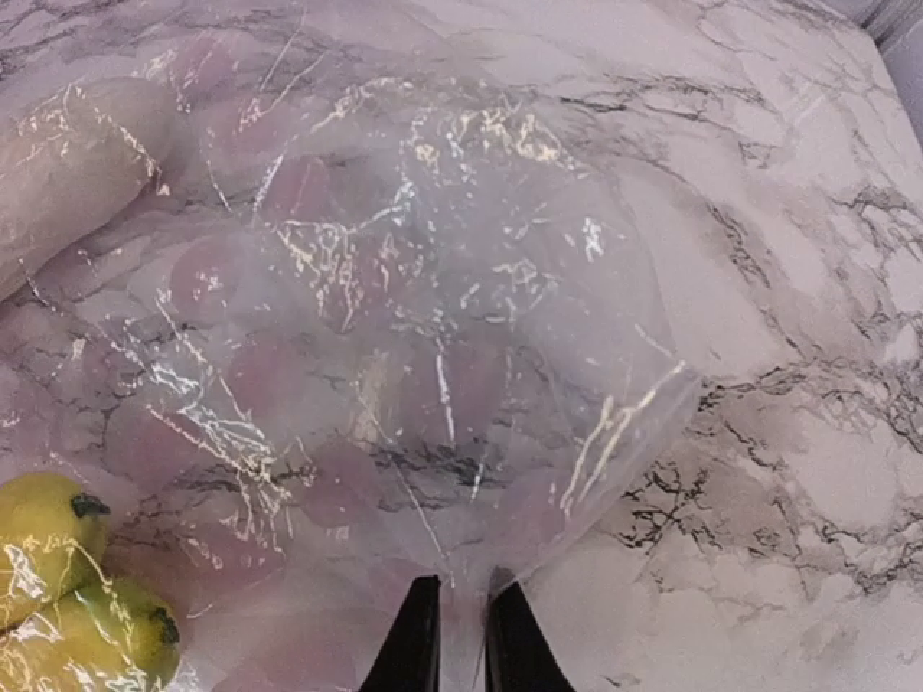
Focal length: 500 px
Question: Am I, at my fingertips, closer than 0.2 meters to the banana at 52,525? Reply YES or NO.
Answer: YES.

